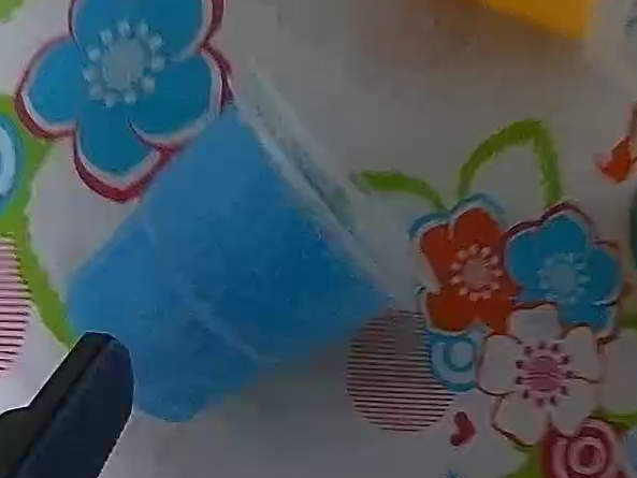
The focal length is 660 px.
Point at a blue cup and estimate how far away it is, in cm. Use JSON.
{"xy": [228, 254], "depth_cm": 14.2}
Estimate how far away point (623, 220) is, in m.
0.208
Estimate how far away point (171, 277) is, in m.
0.145
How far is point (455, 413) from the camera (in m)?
0.191
